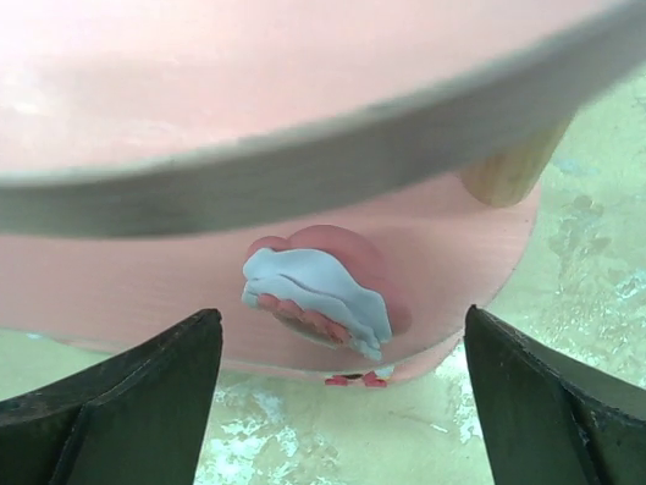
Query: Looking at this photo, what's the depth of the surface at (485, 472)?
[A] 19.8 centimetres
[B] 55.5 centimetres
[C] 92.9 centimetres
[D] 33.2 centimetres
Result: D
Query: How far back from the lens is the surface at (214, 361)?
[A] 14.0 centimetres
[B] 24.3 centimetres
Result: A
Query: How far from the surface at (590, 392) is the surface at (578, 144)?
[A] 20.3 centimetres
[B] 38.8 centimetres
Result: B
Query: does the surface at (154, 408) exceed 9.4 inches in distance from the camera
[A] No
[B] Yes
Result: A
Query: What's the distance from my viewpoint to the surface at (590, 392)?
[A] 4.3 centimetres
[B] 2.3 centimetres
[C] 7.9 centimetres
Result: C
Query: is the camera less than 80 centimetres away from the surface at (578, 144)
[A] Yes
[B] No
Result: A
